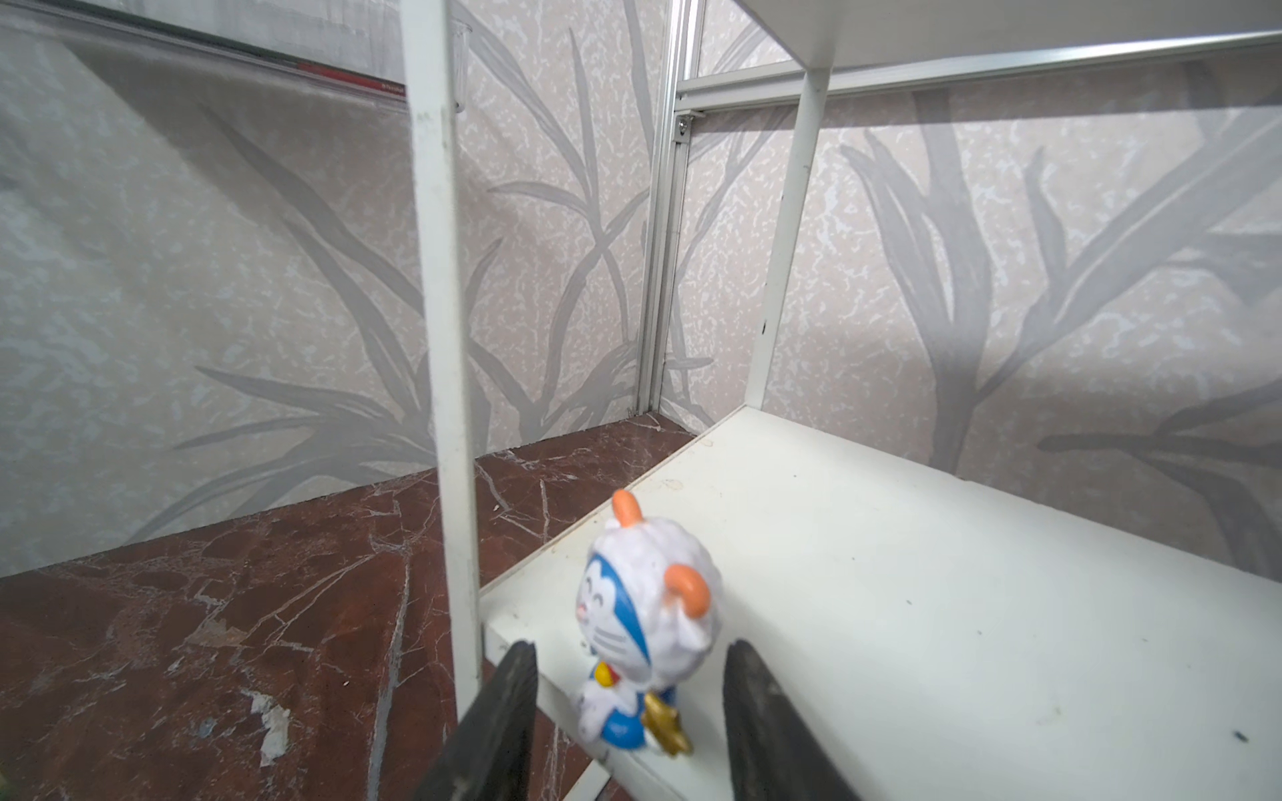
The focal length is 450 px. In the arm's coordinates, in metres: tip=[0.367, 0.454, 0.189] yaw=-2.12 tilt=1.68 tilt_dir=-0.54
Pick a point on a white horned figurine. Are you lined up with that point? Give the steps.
White horned figurine: pixel (648, 613)
Spot straight below the gripper: (619, 661)
Error right in the picture ≈ 0.004 m
Error up in the picture ≈ -0.009 m (measured parallel to the ground, though from here the point appears above the landing spot)
Picture right, in the arm's axes = (cos(yaw), sin(yaw)) = (cos(-2.12), sin(-2.12)) = (-0.522, -0.853)
Picture up, in the arm's axes = (-sin(yaw), cos(yaw)) = (0.853, -0.522)
Move = error right × picture right + error up × picture up = 0.004 × (-0.522, -0.853) + (-0.009) × (0.853, -0.522) = (-0.010, 0.001) m
New position = tip + move = (0.367, 0.454) + (-0.010, 0.001) = (0.357, 0.455) m
Distance to move = √((-0.010)² + 0.001²) = 0.010 m
Lined up (within 0.02 m)? 0.010 < 0.02, so yes
